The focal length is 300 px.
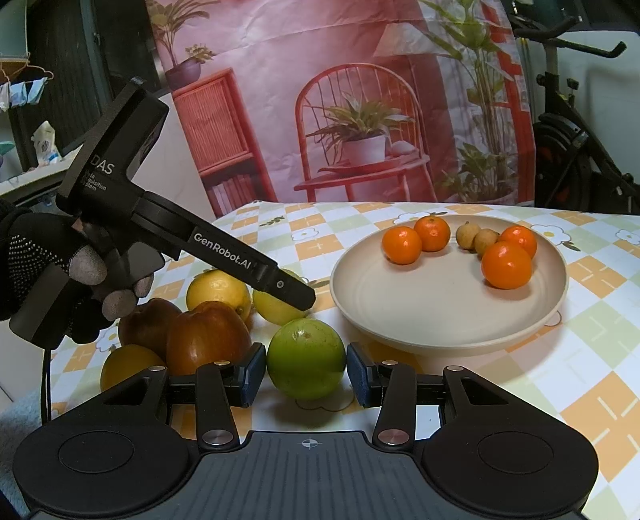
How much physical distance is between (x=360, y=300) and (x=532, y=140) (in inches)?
45.22

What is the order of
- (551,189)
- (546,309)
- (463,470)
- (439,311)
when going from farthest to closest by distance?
(551,189), (439,311), (546,309), (463,470)

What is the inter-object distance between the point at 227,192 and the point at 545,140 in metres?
1.226

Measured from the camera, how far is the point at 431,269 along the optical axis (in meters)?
0.252

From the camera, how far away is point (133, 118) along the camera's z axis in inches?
5.14

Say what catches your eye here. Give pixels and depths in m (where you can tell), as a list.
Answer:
- yellow fruit (128,366): 0.170 m
- pale green fruit (276,310): 0.241 m
- beige plate (420,312): 0.209 m
- checked tablecloth (600,360)
- darker green fruit (306,358): 0.126 m

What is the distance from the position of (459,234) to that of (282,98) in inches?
29.10

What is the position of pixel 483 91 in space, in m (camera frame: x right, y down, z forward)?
(0.613, -0.651, 0.748)

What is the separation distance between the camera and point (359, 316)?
0.220m

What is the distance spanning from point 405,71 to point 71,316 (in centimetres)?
100.4

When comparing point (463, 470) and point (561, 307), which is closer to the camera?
point (463, 470)

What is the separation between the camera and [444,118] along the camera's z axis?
0.806m

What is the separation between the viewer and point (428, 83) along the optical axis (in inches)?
29.42

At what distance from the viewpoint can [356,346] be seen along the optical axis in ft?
0.419

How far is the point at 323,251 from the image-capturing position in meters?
0.359

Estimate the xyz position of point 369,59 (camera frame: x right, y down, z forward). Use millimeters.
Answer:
(190, -667, 713)

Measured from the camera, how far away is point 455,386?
7.6 cm

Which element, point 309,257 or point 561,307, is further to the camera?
point 309,257
